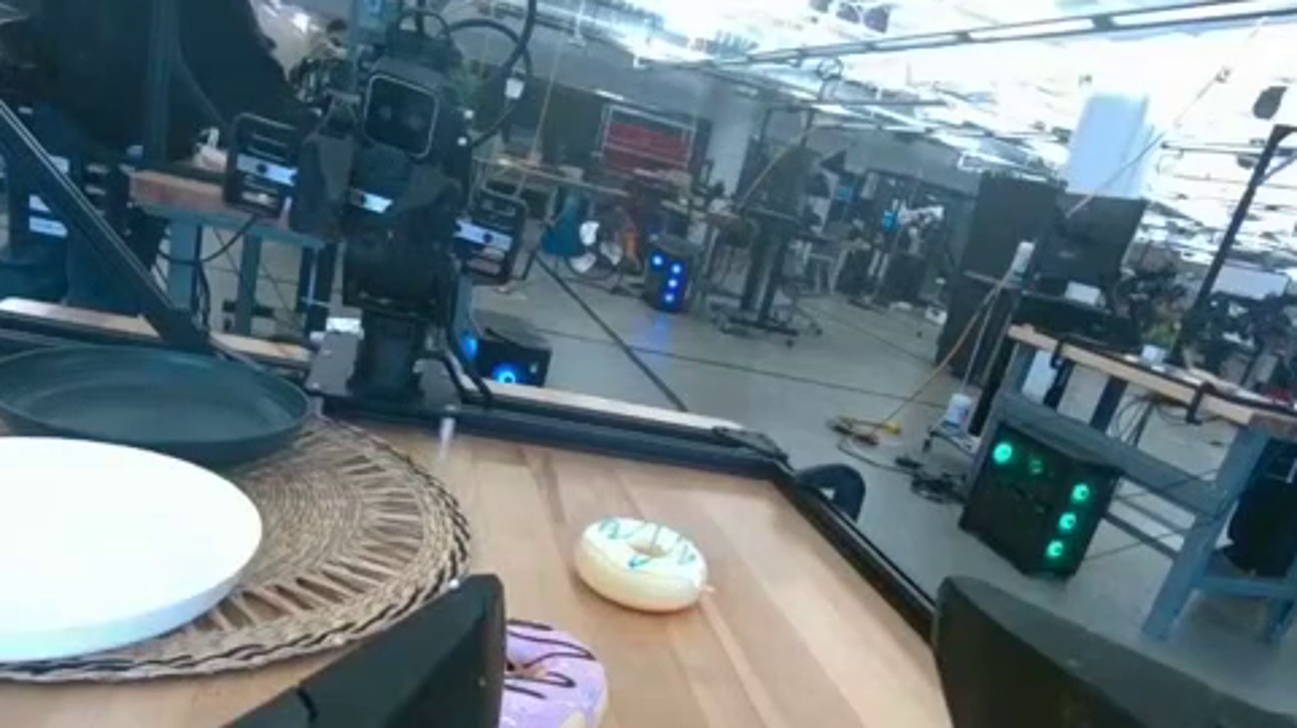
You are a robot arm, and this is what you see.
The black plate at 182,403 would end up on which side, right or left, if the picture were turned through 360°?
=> left
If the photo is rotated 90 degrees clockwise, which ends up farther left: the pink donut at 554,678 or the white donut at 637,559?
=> the pink donut
